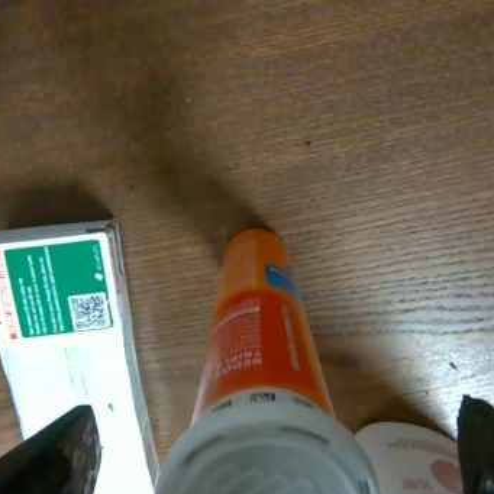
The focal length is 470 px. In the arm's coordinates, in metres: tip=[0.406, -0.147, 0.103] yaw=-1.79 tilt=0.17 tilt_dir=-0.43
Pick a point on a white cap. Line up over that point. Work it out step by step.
White cap: pixel (268, 464)
Where the gripper would land: (251, 274)
Error right in the image ≈ 0.000 m
Error up in the image ≈ 0.012 m (measured in the arm's xy plane; from this camera angle, the point appears below the landing spot)
Image right, in the arm's axes = (cos(yaw), sin(yaw)) = (cos(-1.79), sin(-1.79)) = (-0.217, -0.976)
Image up, in the arm's axes = (-sin(yaw), cos(yaw)) = (0.976, -0.217)
Move = error right · image right + error up · image up = 0.000 · (-0.217, -0.976) + 0.012 · (0.976, -0.217) = (0.012, -0.003) m
Target = tip + move = (0.406, -0.147) + (0.012, -0.003) = (0.418, -0.150) m
Length of the move = √(0.012² + (-0.003)²) = 0.012 m
Lined up before moving (within 0.02 m)? 0.012 < 0.02, so yes
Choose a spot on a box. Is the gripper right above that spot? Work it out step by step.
Box: pixel (49, 270)
Where the gripper would land: (251, 274)
Error right in the image ≈ -0.073 m
Error up in the image ≈ 0.010 m
Image right, in the arm's axes = (cos(yaw), sin(yaw)) = (cos(-1.79), sin(-1.79)) = (-0.217, -0.976)
Image up, in the arm's axes = (-sin(yaw), cos(yaw)) = (0.976, -0.217)
Move = error right · image right + error up · image up = -0.073 · (-0.217, -0.976) + 0.010 · (0.976, -0.217) = (0.026, 0.069) m
Target = tip + move = (0.406, -0.147) + (0.026, 0.069) = (0.432, -0.078) m
Length of the move = √(0.026² + 0.069²) = 0.074 m
Lined up (within 0.02 m)? 0.074 ≥ 0.02, so no
